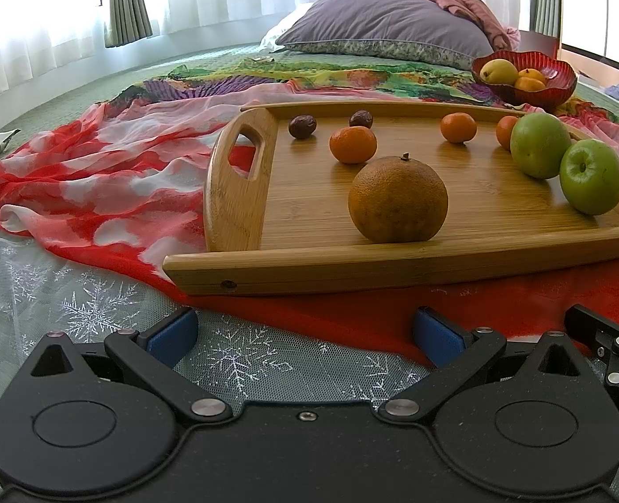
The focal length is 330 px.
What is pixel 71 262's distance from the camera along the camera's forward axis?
0.608 ft

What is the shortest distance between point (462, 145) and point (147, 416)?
31.7 cm

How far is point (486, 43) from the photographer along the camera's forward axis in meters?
0.712

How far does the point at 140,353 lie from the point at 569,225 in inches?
10.27

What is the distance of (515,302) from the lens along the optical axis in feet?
0.481

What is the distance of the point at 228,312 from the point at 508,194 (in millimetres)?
211

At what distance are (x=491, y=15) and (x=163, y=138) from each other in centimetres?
107.0

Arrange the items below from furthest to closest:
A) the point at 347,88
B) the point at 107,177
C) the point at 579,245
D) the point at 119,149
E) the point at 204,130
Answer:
1. the point at 347,88
2. the point at 204,130
3. the point at 119,149
4. the point at 107,177
5. the point at 579,245

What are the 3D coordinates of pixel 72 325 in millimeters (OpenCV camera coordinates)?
(-130, 43, 144)

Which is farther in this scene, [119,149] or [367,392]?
[119,149]

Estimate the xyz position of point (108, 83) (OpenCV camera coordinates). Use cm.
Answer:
(-77.6, -63.3, 97.2)

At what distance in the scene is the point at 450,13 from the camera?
29.22 inches

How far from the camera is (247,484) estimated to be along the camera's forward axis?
0.043m

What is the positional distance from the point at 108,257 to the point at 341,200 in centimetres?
15.7

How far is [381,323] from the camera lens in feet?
0.471

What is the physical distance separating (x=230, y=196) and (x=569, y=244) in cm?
20.2

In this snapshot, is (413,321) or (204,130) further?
(204,130)

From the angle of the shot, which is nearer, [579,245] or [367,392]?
[367,392]

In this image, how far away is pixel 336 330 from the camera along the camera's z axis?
141 millimetres

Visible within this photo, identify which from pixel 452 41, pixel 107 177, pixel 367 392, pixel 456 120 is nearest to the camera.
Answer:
pixel 367 392

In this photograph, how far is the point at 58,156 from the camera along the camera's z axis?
0.321m

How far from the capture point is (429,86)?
0.460 meters

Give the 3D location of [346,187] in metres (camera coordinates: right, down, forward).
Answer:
(0.026, -0.045, 0.227)
